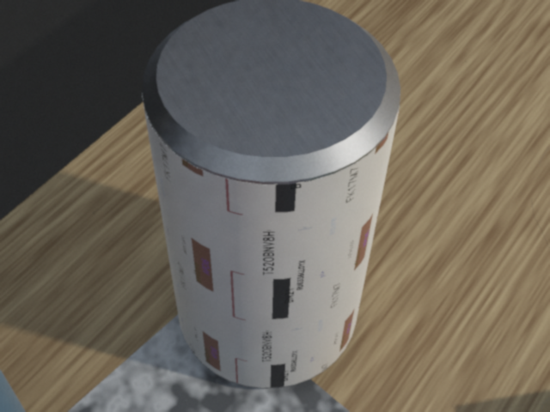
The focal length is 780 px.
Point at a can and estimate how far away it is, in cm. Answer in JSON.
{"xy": [269, 181], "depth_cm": 18.1}
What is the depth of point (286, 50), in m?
0.202
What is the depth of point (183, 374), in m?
0.279
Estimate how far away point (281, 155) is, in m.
0.181
